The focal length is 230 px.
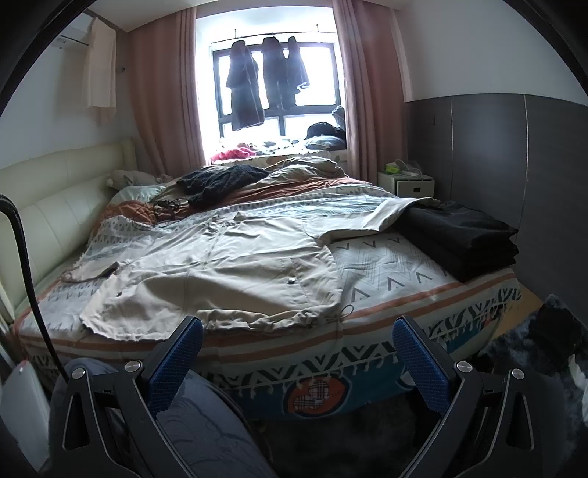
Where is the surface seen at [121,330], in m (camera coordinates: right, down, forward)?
(-0.349, 0.153, 0.332)

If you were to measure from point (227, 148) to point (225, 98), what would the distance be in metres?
0.867

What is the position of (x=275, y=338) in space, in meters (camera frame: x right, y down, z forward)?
(-0.037, 0.140, 0.360)

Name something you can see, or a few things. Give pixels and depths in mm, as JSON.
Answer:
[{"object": "white nightstand", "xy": [408, 184], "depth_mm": 1580}]

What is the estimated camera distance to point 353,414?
0.540 meters

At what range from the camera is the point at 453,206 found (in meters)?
0.593

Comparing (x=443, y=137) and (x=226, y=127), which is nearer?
(x=443, y=137)

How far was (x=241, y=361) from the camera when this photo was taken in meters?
0.343

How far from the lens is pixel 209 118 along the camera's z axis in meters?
2.070

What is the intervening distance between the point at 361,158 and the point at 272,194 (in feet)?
3.317

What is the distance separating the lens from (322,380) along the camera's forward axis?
406 millimetres

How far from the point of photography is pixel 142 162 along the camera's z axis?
1.582 meters

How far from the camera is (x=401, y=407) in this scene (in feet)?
1.725

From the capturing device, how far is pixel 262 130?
97.37 inches

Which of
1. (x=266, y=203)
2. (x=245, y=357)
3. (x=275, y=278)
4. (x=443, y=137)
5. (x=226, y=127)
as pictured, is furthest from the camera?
(x=226, y=127)

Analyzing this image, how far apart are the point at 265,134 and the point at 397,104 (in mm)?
1592

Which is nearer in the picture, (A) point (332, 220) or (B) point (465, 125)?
(A) point (332, 220)

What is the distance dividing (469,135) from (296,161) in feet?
4.339
